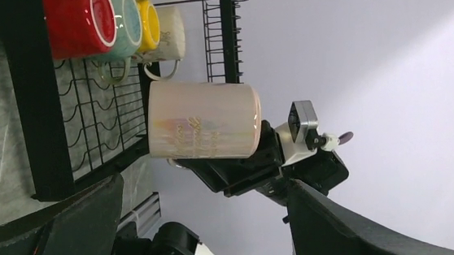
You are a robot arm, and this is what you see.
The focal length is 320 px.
Operator: If this photo were rotated a quarter turn anticlockwise, which part would the red mug end up in, top or bottom?
Robot: bottom
Operator: To put the rack located at (83,123) at the image centre by turning the camera, should the camera turn left or right?
Robot: left
Operator: Which direction, left or right, in the camera's frame, would you tell someone to slide the teal cup so it sits level with the gripper side to side?
Robot: right
Operator: Which way should the wrist camera pan, right or left, to push the teal cup out of the image soonest?
Robot: right
Operator: Would the centre of the photo get closer to the red mug if the red mug were nudged slightly rightward?
Robot: yes
